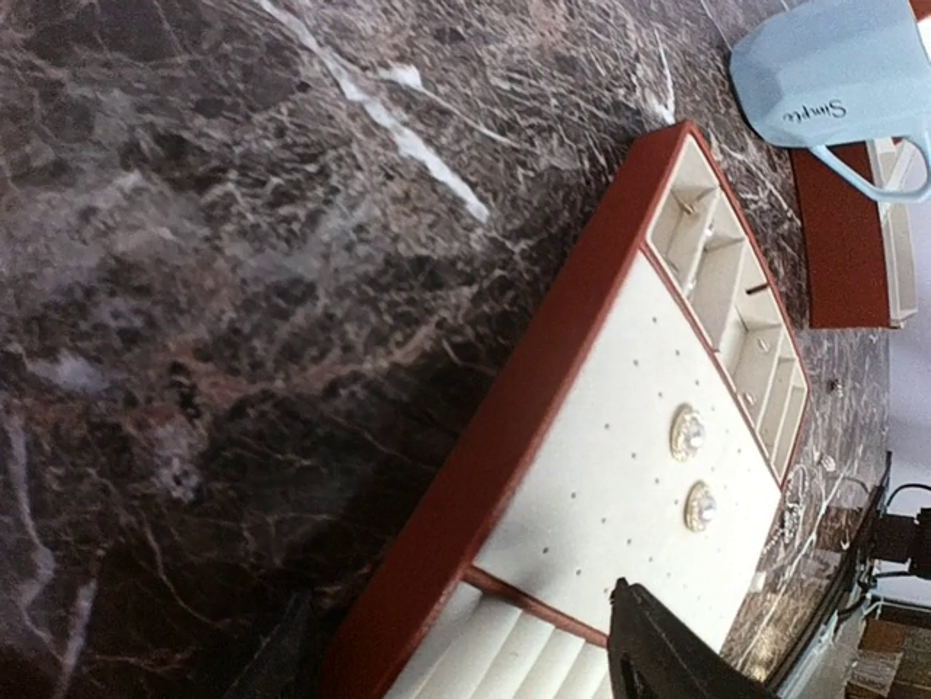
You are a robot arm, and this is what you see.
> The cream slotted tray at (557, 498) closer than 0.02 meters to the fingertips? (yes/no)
No
